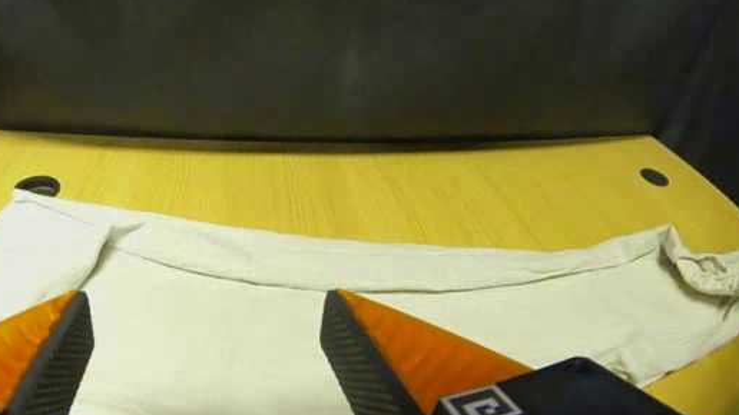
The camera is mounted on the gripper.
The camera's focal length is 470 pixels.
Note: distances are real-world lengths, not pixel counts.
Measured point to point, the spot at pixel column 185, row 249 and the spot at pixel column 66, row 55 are 6.5 inches apart.
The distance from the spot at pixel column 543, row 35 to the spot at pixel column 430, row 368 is 11.6 inches.
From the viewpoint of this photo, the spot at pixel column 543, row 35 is 12.3 inches away.
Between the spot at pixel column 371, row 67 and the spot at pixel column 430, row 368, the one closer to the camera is the spot at pixel column 430, row 368.
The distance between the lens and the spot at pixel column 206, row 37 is 9.7 inches.
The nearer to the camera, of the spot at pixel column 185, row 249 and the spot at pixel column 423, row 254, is the spot at pixel column 185, row 249.
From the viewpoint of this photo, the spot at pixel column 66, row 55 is 8.9 inches away.
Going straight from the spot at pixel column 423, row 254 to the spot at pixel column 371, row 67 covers 5.5 inches.
